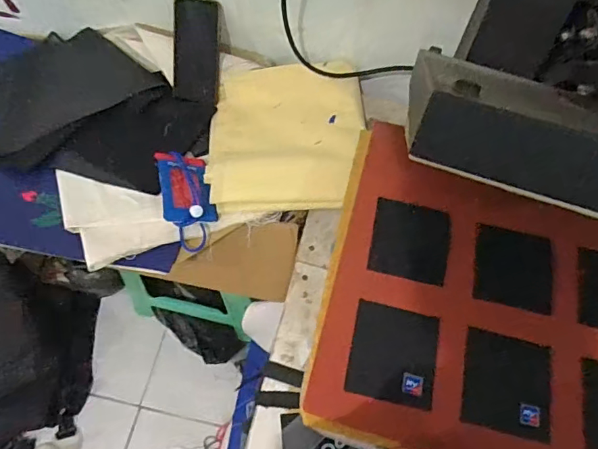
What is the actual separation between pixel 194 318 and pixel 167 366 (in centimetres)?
14.0

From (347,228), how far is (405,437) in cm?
23.6

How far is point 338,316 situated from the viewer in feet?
1.732

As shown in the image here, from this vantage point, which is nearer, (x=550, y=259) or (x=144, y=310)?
(x=550, y=259)

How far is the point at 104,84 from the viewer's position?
82.1cm

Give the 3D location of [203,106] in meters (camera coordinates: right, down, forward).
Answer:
(-0.161, -0.197, 0.809)

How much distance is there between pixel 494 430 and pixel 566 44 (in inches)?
17.65

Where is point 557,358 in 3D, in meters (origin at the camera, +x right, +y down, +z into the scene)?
(0.280, 0.145, 0.522)

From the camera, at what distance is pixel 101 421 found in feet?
3.787

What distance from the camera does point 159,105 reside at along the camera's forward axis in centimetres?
80.4

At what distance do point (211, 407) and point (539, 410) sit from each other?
2.877 ft

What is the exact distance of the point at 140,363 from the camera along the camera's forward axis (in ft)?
3.957

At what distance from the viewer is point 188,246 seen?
2.248ft

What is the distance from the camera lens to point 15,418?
1.137m

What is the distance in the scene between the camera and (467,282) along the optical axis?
560 millimetres

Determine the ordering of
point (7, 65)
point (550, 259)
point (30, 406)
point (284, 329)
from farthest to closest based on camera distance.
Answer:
point (30, 406)
point (7, 65)
point (284, 329)
point (550, 259)

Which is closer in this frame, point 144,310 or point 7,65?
point 7,65

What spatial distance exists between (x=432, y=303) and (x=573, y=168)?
0.414 metres

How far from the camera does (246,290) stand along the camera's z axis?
0.750 meters

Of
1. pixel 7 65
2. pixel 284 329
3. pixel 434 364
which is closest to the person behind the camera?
pixel 434 364

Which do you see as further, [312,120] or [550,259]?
[312,120]

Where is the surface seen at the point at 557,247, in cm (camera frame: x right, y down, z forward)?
(30.4, 2.7, 56.7)

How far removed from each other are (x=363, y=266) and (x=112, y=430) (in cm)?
90.2
